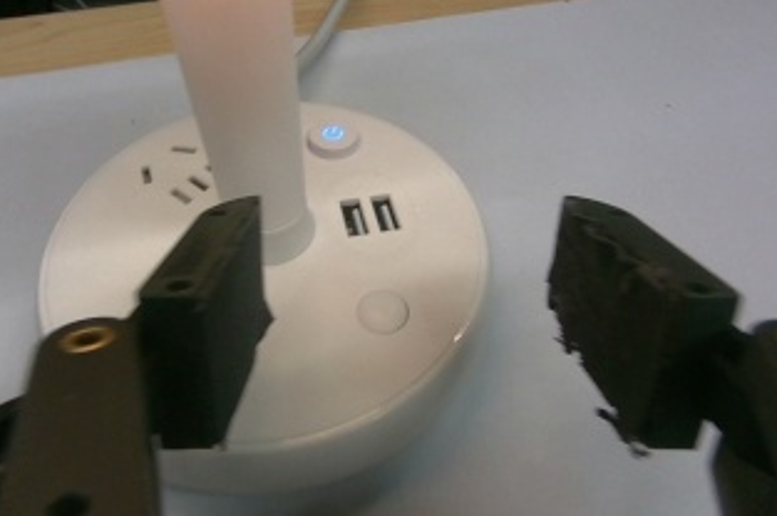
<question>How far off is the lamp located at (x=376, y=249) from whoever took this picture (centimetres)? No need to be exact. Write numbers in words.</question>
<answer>fourteen centimetres</answer>
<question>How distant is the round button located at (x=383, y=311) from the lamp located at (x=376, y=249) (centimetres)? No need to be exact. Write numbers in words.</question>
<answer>two centimetres</answer>
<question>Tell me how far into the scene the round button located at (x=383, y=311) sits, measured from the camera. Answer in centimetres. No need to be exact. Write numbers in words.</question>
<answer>twelve centimetres</answer>
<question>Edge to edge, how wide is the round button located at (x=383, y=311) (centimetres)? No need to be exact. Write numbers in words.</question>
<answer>one centimetre</answer>
